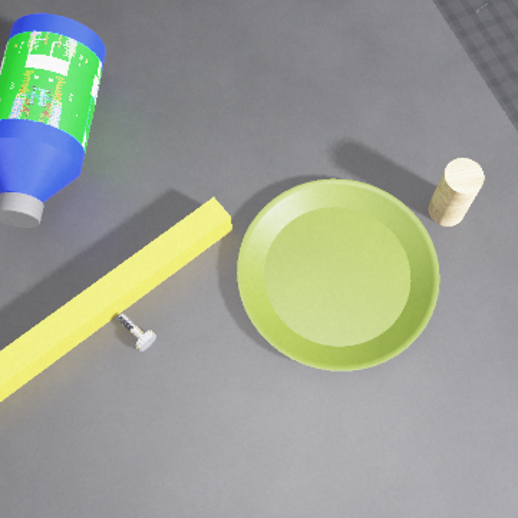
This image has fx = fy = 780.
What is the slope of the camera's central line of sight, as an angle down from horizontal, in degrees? 70 deg
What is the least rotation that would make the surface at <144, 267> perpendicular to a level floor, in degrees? 89 deg
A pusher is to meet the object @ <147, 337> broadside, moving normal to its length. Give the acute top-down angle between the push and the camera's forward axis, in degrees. 43 deg
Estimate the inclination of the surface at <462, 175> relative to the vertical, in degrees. 90 deg
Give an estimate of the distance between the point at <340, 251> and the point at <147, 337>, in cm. 15 cm
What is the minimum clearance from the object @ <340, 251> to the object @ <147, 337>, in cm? 6 cm
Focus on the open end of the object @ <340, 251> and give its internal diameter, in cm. 13 cm
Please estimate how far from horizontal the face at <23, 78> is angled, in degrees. 9 deg
